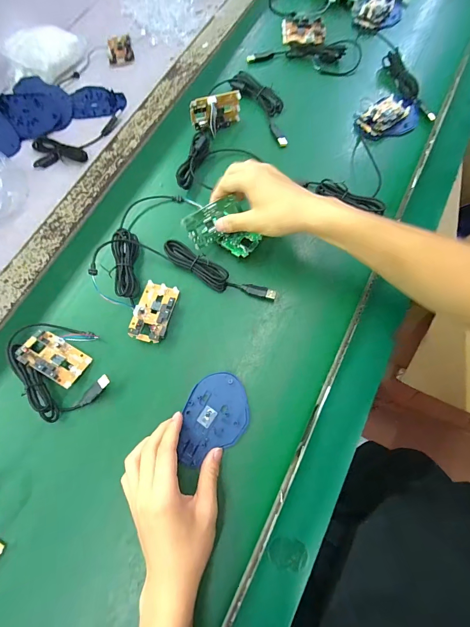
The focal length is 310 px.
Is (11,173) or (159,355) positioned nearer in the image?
(159,355)

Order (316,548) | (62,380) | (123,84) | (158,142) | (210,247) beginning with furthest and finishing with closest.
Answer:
(123,84) > (158,142) > (210,247) > (62,380) > (316,548)

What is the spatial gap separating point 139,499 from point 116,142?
20.14 inches

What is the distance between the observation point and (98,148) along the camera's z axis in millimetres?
500

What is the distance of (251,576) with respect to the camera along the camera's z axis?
319 mm

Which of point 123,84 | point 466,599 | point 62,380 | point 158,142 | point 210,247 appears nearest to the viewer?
point 466,599

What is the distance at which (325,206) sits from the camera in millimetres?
334

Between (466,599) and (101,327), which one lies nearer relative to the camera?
(466,599)

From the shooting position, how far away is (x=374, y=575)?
0.31 meters

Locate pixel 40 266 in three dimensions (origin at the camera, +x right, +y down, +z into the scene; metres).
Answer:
(-0.273, -0.066, 0.435)

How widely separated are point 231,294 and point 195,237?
9.0cm

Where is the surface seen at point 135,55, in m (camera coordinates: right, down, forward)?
(-0.185, -0.481, 0.577)

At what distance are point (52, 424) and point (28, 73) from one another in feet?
1.95

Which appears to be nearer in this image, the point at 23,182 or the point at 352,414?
the point at 352,414

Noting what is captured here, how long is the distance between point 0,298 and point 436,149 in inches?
27.53

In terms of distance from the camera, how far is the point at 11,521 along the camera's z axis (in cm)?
34.1

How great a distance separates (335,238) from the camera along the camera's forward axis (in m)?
0.34

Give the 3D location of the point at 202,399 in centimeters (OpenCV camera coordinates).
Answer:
(-3.9, 10.4, 37.2)

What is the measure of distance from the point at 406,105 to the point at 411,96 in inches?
0.71

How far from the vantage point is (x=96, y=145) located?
0.50 metres

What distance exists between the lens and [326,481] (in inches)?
13.36

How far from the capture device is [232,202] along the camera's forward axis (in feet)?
1.33

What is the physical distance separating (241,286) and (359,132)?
335 mm
